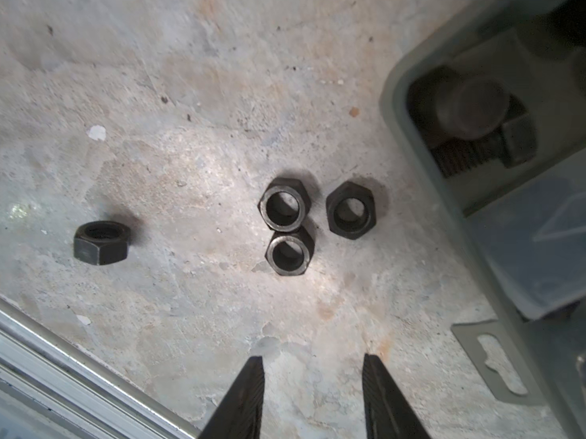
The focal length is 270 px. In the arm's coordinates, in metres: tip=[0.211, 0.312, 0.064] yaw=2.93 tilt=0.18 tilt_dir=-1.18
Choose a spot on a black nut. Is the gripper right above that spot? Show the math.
Black nut: pixel (101, 237)
Going straight down, the gripper lands at: (319, 287)
Error right in the image ≈ -0.103 m
Error up in the image ≈ 0.030 m
Image right, in the arm's axes = (cos(yaw), sin(yaw)) = (cos(2.93), sin(2.93)) = (-0.978, 0.210)
Image up, in the arm's axes = (-sin(yaw), cos(yaw)) = (-0.210, -0.978)
Move = error right * image right + error up * image up = -0.103 * (-0.978, 0.210) + 0.030 * (-0.210, -0.978) = (0.094, -0.051) m
Target = tip + move = (0.211, 0.312) + (0.094, -0.051) = (0.305, 0.261) m
Length of the move = sqrt(0.094^2 + (-0.051)^2) = 0.107 m
Lined up (within 0.02 m)? 0.107 >= 0.02, so no
